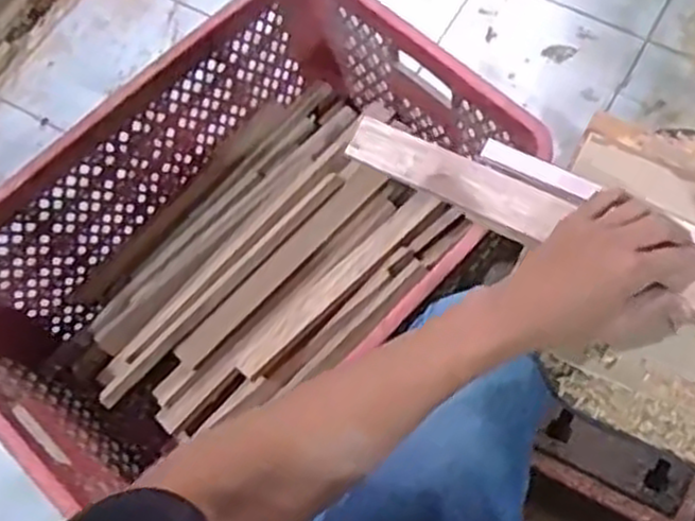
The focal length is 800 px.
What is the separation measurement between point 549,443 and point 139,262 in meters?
0.576

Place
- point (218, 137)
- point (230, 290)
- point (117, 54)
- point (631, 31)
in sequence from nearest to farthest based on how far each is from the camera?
1. point (230, 290)
2. point (218, 137)
3. point (631, 31)
4. point (117, 54)

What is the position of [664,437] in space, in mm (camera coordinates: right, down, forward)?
(231, 129, 561)

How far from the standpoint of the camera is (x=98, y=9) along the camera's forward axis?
4.580 feet

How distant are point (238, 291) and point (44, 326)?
286 mm

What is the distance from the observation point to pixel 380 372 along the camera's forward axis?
0.495 metres

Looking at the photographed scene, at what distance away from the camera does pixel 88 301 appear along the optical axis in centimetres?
108.9

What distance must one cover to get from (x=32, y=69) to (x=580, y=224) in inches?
43.41

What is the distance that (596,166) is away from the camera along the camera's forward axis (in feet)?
2.102

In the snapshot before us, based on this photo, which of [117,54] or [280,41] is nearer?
[280,41]

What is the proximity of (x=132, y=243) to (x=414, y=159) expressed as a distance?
56.0 cm

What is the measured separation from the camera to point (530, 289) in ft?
1.678

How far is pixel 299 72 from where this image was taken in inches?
43.67

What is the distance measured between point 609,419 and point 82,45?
112.6 centimetres

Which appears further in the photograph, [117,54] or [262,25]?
[117,54]

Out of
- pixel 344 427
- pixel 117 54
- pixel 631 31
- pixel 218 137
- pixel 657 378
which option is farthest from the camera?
pixel 117 54

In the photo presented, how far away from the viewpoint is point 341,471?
1.603ft

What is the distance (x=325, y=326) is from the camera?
951 mm

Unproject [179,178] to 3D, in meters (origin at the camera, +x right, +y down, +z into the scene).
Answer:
(-0.219, -0.108, 1.082)

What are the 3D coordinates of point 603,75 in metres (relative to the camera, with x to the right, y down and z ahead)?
(0.400, -0.289, 1.214)

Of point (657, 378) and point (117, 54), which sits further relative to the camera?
point (117, 54)

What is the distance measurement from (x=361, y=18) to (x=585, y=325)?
1.929ft

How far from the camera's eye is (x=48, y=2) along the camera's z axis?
4.613 feet
